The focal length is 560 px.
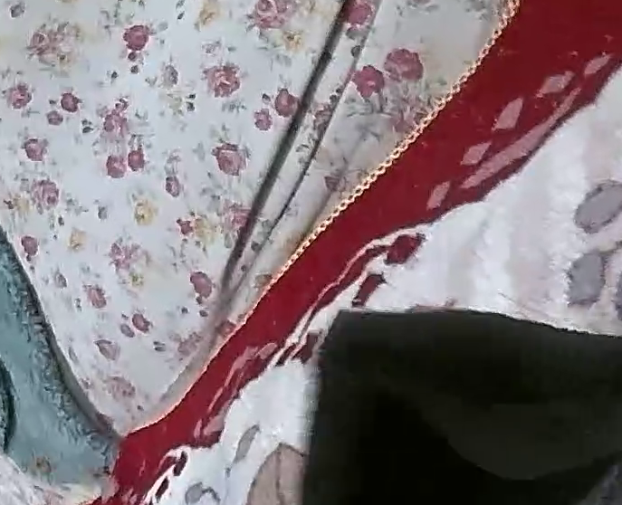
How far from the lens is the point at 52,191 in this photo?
0.52m

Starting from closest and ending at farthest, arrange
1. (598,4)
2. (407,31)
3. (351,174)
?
(598,4), (407,31), (351,174)

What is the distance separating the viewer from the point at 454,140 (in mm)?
324

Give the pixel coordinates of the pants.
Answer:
(464, 423)

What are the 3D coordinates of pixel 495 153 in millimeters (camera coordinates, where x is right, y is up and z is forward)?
(92, 54, 272)

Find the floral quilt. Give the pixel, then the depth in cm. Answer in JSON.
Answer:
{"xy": [183, 42], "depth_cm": 42.2}

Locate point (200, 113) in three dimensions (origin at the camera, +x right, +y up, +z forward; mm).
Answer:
(-85, 113, 427)

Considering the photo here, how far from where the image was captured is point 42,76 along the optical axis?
0.47 metres

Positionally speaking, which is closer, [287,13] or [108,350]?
[287,13]

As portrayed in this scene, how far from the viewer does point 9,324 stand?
1.931ft

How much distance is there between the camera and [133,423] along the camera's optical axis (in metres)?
0.59

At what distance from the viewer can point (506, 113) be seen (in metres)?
0.29

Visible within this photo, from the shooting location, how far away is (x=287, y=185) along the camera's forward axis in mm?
418

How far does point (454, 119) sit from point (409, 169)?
0.143 feet

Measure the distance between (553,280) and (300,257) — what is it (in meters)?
0.26

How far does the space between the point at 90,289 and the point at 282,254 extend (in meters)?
0.22

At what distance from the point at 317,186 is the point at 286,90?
7.7cm

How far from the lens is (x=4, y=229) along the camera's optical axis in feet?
1.84
